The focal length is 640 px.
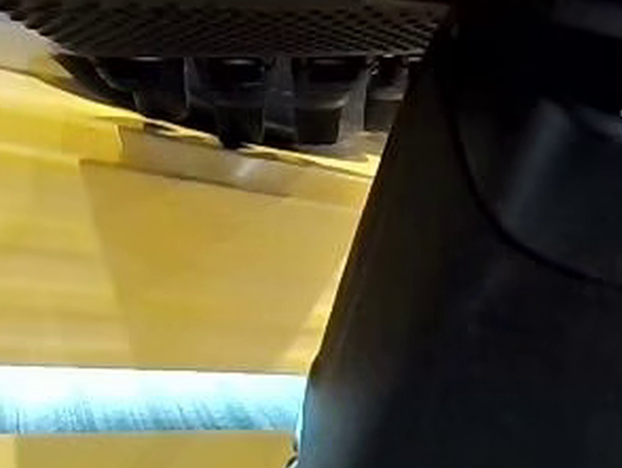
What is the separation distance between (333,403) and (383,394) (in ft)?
0.034

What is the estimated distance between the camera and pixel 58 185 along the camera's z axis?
0.348 ft

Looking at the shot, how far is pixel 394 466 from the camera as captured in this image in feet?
0.237

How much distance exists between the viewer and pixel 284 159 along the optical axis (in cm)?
11.7

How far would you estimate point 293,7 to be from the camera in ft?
0.213

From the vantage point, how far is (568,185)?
0.055m

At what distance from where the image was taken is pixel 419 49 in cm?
7.5

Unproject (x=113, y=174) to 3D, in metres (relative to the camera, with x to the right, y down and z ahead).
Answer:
(-0.034, -0.010, 0.107)

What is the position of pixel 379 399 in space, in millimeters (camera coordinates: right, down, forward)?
(7, 18, 72)

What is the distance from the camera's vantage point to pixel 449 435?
0.069m

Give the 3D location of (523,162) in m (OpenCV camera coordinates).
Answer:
(0.018, -0.006, 0.056)

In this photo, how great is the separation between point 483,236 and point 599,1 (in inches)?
0.89

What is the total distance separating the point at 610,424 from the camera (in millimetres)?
66

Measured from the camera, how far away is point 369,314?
73 mm
